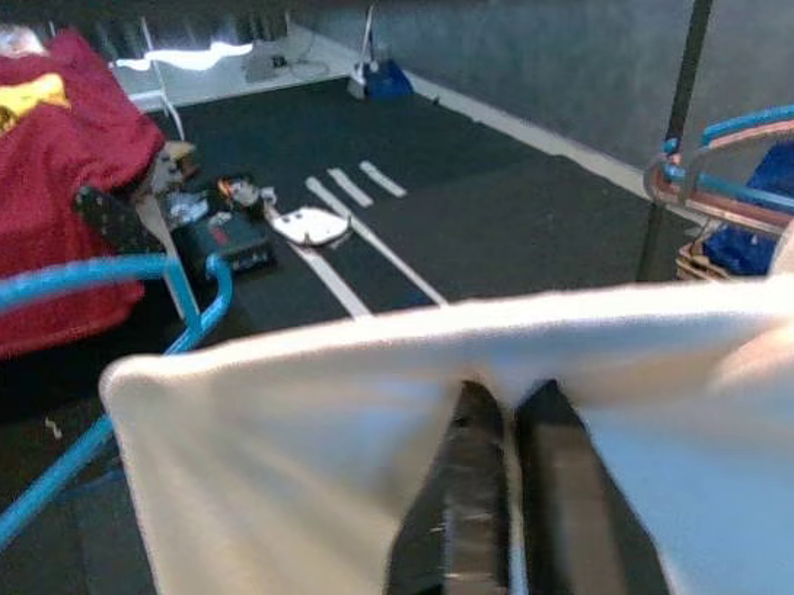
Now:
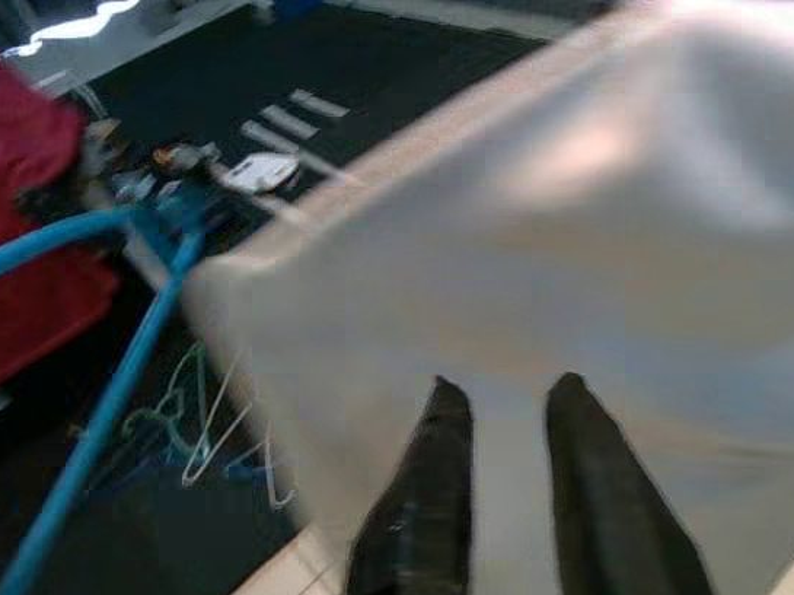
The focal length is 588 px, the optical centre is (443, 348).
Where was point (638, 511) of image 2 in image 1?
on the gripper
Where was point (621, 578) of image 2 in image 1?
on the gripper
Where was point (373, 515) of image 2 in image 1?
on the gripper
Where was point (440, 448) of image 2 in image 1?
on the gripper
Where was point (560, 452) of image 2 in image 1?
on the gripper
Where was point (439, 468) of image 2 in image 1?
on the gripper
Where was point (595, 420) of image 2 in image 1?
on the gripper
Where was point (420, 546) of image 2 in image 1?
on the gripper
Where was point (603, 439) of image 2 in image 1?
on the gripper
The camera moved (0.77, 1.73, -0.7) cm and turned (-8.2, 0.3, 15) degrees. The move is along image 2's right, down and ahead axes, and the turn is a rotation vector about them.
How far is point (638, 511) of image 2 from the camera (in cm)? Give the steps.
In image 1: it moves with the camera, so can't triangulate
Depth by eye ≈ 6.8 cm
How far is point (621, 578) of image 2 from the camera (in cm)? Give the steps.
In image 1: it moves with the camera, so can't triangulate
Depth by eye ≈ 6.1 cm
